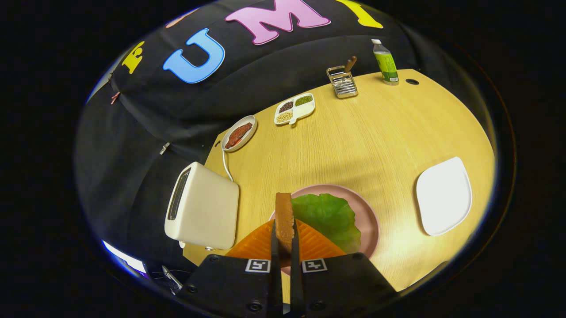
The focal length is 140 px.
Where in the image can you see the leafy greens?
(329, 216)

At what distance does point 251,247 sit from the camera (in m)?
0.090

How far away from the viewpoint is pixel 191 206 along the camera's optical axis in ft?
0.757

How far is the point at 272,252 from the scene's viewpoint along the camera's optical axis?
84 mm

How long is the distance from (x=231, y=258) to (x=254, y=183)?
12.67 inches

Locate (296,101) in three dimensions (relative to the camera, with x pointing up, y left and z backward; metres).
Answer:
(0.268, -0.033, -0.492)

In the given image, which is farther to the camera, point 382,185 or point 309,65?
point 309,65

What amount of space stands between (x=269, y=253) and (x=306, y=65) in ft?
2.177

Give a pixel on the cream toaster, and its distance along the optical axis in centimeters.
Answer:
[203, 212], 25.3 centimeters

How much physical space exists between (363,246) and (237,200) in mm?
320

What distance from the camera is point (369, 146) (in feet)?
0.879

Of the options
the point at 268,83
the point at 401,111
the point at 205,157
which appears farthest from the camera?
the point at 205,157

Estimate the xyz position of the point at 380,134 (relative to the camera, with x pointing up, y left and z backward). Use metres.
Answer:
(0.078, -0.207, -0.268)

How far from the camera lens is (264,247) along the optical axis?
9.1cm

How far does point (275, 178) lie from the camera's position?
35.3 centimetres

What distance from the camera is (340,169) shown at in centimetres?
27.6

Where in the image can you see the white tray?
(443, 195)

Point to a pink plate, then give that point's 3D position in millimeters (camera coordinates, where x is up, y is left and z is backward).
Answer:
[369,212], at (-84, -124, -184)

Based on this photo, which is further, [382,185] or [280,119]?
[280,119]

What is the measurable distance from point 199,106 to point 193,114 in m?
0.078

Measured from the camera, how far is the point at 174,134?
2.420 feet
